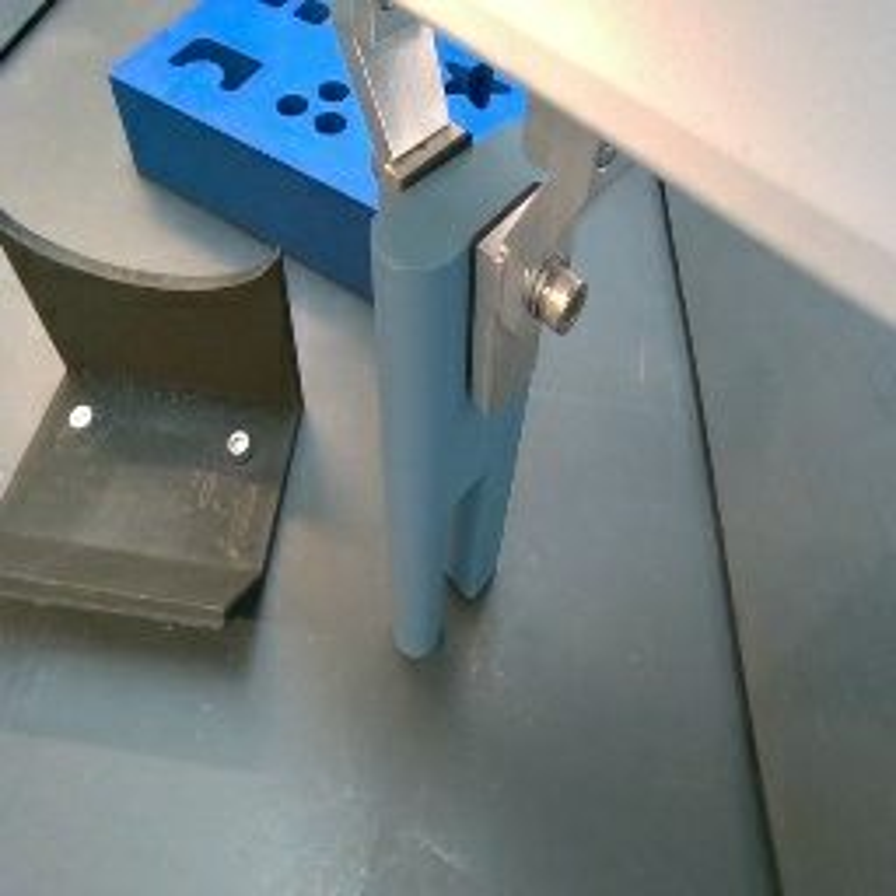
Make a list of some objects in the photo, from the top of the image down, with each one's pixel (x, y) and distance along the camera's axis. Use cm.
blue shape sorter block: [243, 110], 30.9 cm
black plastic bracket: [152, 477], 24.9 cm

